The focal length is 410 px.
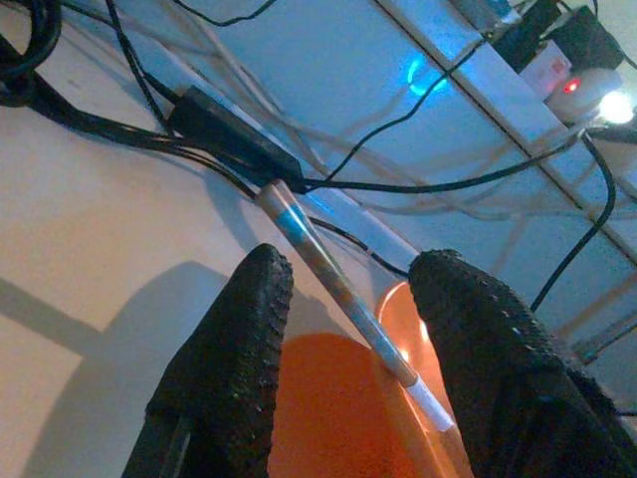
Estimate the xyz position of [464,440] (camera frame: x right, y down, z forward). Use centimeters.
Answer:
(2.7, 3.8, 7.7)

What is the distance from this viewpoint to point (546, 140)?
0.404 m

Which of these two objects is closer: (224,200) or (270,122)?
(224,200)

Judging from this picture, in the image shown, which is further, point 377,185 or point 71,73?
point 377,185

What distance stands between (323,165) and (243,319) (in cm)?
37.6

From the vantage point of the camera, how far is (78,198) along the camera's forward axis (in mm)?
207

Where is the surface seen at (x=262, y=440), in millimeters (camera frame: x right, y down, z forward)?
(-10, 33, 67)

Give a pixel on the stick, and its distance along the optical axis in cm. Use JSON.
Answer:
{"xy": [339, 285], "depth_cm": 13.5}

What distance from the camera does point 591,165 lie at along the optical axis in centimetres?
41.5

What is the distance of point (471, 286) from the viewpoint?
7.9 cm

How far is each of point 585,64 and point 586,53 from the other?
1.1cm

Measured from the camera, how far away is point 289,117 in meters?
0.415

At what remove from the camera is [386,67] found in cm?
38.8

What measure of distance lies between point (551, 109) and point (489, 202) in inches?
4.73

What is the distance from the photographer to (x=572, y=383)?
61mm

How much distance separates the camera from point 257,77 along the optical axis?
40.0cm

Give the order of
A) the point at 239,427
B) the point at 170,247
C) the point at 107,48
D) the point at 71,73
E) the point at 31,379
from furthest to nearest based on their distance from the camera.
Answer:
the point at 107,48 > the point at 71,73 > the point at 170,247 > the point at 31,379 > the point at 239,427

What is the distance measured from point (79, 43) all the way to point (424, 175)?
1.146ft
